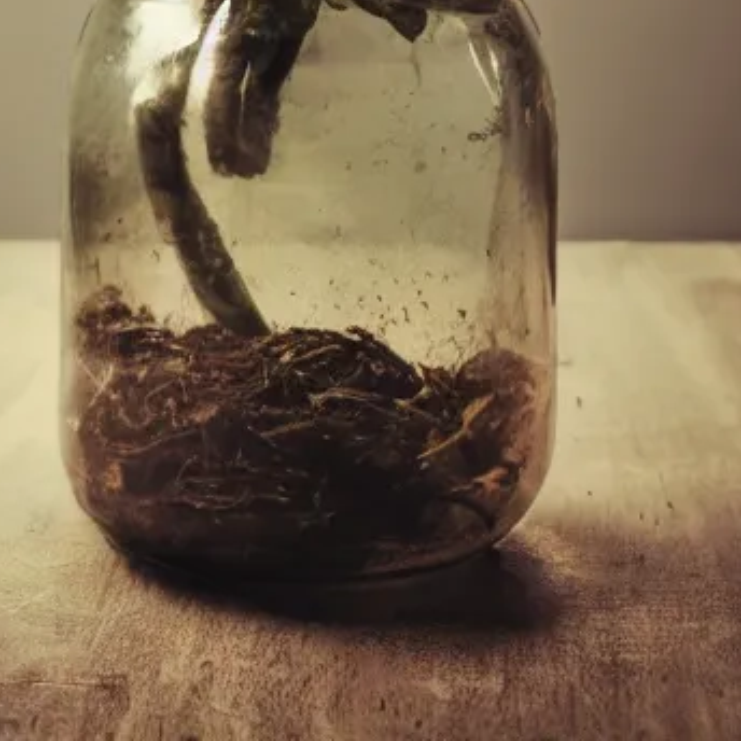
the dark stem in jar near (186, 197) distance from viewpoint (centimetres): 74.7
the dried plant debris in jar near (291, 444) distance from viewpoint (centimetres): 73.0
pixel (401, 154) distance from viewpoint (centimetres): 73.9
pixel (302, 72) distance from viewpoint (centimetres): 73.2
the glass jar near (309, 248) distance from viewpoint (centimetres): 74.5
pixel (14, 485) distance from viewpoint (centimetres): 83.8
